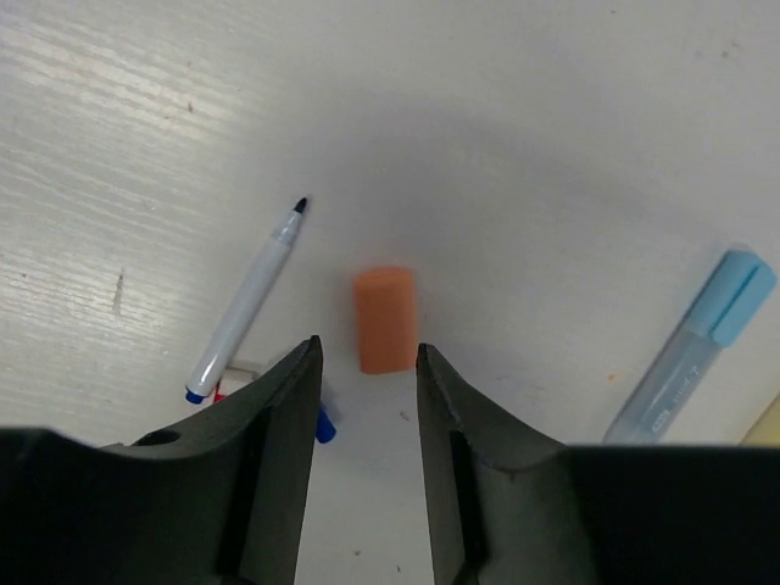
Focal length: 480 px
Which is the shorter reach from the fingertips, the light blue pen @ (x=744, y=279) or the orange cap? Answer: orange cap
